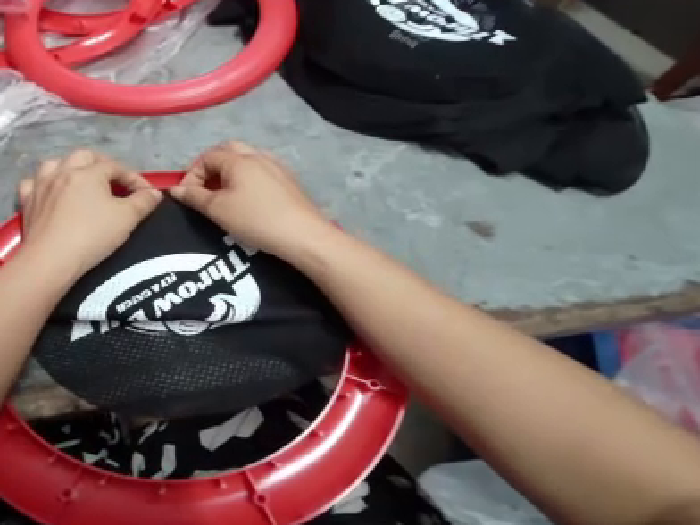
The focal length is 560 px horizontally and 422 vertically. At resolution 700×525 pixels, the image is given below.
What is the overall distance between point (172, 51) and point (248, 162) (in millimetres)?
261

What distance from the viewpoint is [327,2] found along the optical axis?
493mm

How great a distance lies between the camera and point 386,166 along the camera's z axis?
1.620ft

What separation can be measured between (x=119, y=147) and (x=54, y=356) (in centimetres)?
22.9

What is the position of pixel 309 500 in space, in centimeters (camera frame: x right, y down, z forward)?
(-2.7, 16.5, 35.8)

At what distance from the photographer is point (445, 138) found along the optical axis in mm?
494

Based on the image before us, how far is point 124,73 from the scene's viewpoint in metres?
0.476

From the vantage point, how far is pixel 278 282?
0.395 m

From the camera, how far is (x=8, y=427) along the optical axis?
31.0 centimetres

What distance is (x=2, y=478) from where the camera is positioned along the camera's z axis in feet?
0.998

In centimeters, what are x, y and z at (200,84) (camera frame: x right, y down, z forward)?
(-12.3, -20.7, 46.9)

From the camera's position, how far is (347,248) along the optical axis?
0.348m

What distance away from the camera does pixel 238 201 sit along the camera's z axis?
1.161ft

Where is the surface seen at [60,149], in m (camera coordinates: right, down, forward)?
(-0.237, -0.120, 0.428)
